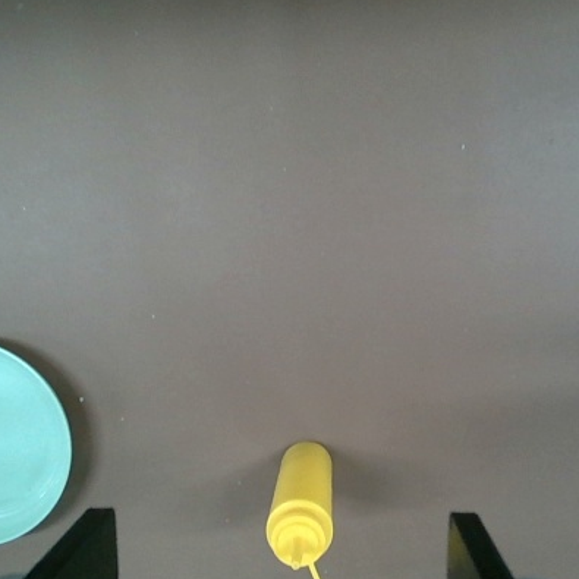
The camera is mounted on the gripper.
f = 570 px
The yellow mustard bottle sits 253 mm from the gripper's fingertips.
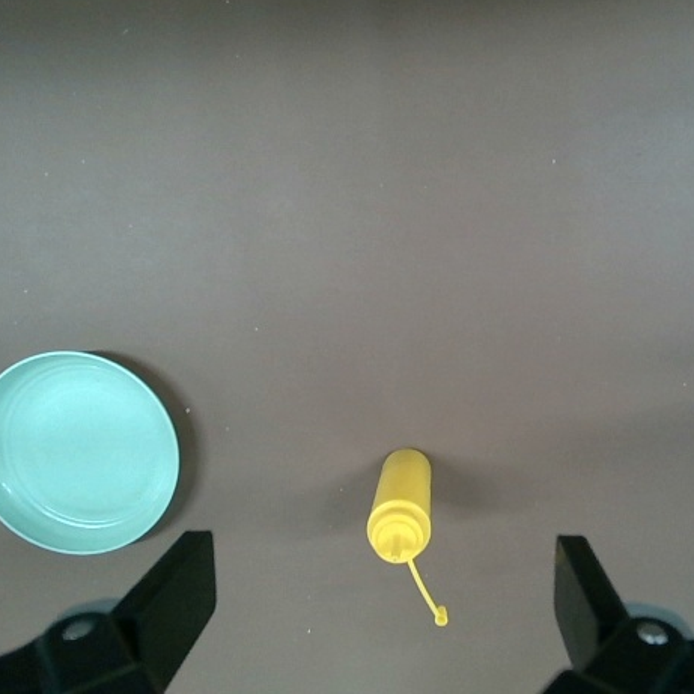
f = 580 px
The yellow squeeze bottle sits 280 mm from the gripper's fingertips.
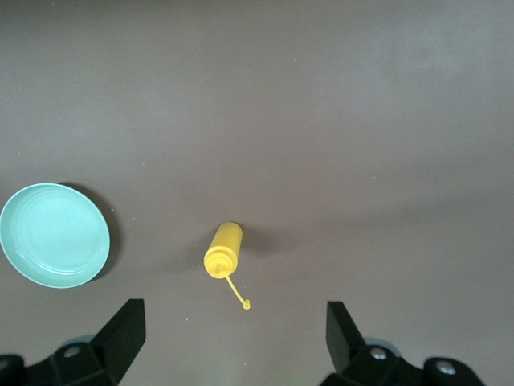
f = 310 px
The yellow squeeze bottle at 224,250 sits 281 mm from the gripper's fingertips.
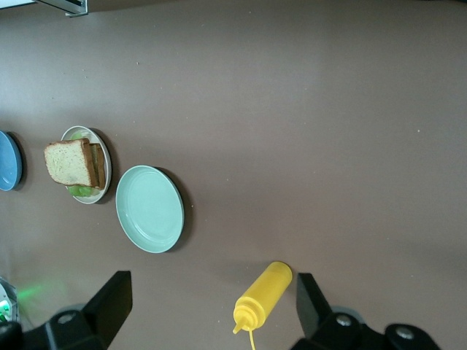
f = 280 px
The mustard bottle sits 280 mm from the gripper's fingertips.
